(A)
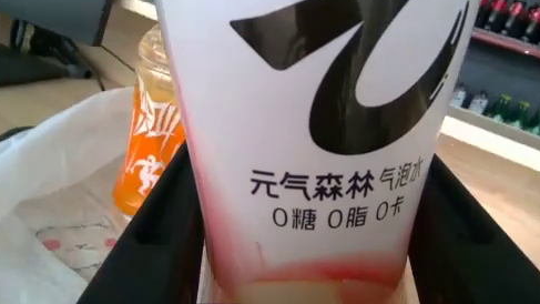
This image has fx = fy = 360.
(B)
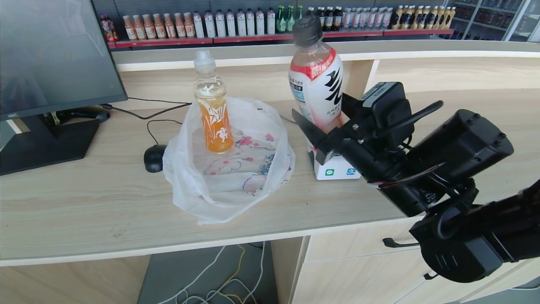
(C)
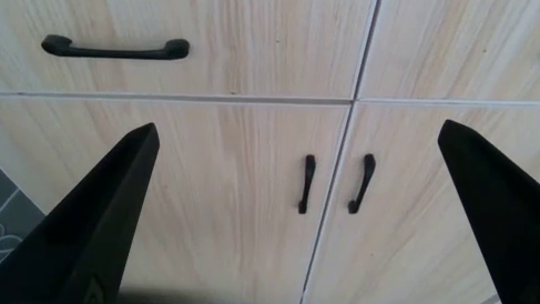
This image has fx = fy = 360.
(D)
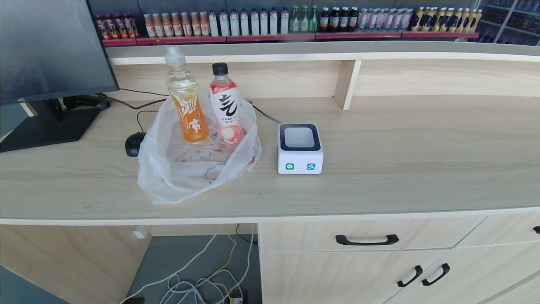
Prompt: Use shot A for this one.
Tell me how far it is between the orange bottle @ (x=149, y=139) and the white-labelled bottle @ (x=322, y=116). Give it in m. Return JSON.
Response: {"answer_m": 0.28}

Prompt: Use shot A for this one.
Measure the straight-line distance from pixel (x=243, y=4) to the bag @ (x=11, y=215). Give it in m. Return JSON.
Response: {"answer_m": 0.32}

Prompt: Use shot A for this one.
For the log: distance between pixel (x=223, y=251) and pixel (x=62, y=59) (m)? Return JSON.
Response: {"answer_m": 0.76}

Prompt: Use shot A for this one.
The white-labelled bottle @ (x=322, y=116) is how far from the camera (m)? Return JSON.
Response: {"answer_m": 0.06}

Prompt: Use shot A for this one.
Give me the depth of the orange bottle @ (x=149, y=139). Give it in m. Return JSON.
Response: {"answer_m": 0.32}

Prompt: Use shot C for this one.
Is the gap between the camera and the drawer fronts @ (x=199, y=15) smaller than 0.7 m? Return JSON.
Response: {"answer": true}

